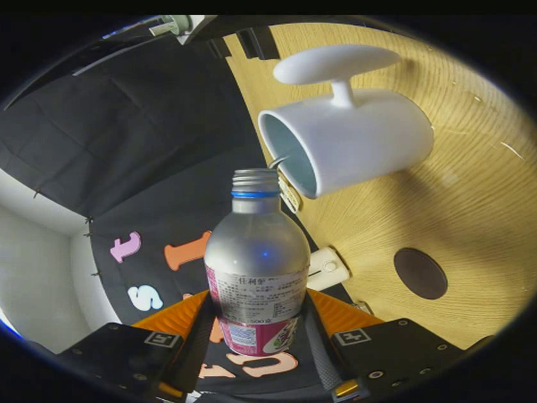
(1) Listing them right to left as the camera sees them, which should I name first, the white mug or the bottle @ (x=258, y=251)?
Solution: the white mug
(2) Would a robot be mistaken if it reported that the bottle @ (x=258, y=251) appears right of the white mug in the camera image?
Solution: yes
(3) Reading the photo row by row from the top, which of the bottle @ (x=258, y=251) or the white mug would you reach first?
Solution: the white mug
